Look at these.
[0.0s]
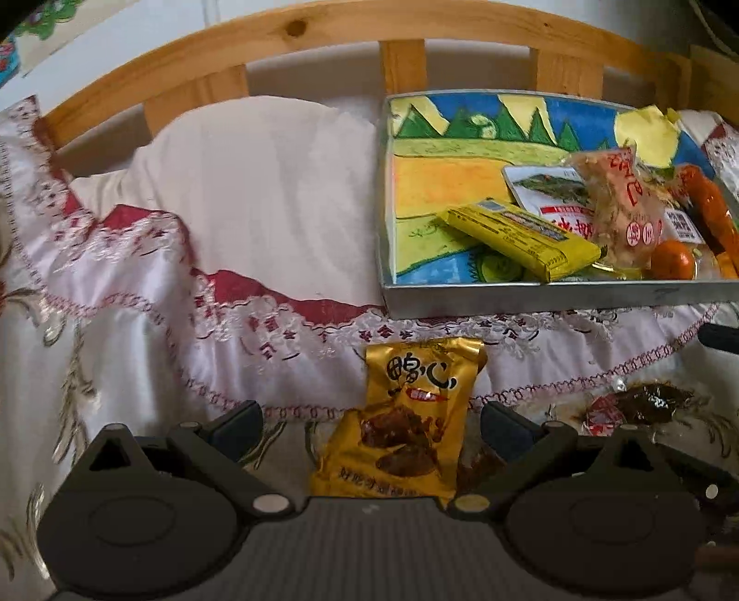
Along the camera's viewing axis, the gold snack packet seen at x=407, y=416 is 15.5 cm out.
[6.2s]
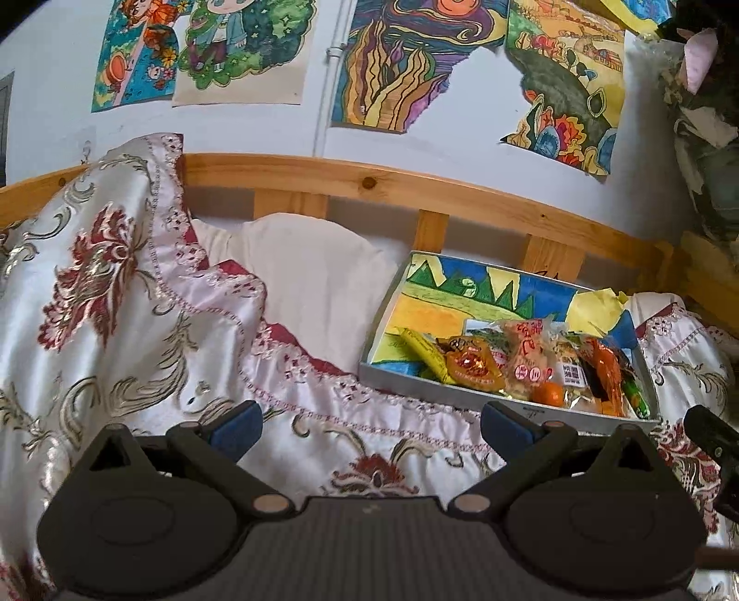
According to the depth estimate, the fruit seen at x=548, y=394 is 30.8 cm from the camera.
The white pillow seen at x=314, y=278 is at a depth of 44.5 cm.
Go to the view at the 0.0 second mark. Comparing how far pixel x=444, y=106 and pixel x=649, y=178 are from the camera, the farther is pixel x=444, y=106.
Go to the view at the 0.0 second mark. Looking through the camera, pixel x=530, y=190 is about 24.0 cm away.
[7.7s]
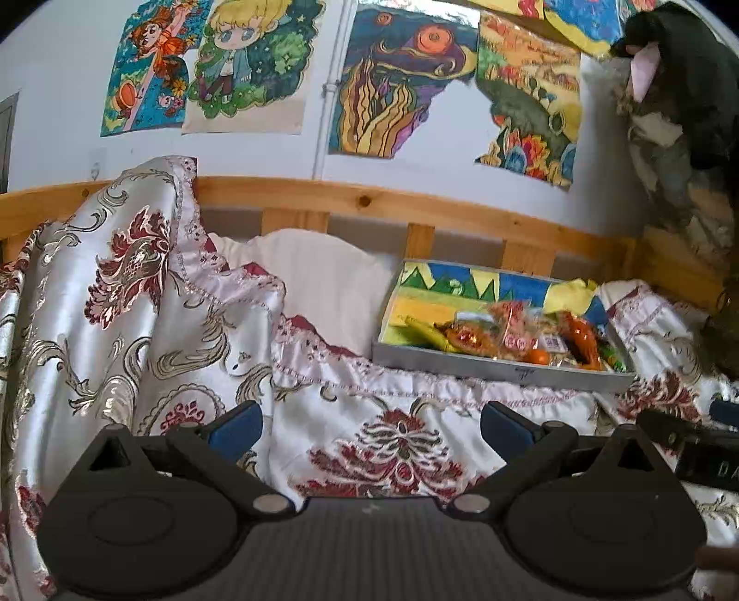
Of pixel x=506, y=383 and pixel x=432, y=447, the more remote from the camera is pixel x=506, y=383.
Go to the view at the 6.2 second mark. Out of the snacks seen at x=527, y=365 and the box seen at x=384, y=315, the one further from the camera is the box.
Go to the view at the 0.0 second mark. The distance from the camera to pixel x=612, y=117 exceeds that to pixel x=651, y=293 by 10.4 cm.
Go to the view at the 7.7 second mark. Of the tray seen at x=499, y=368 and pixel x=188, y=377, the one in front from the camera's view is pixel x=188, y=377.
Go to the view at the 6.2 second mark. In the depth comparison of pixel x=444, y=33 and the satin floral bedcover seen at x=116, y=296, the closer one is the satin floral bedcover seen at x=116, y=296.
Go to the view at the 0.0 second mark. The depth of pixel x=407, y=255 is 23.2 cm.
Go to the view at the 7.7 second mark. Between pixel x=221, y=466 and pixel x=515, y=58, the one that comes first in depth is pixel x=221, y=466.
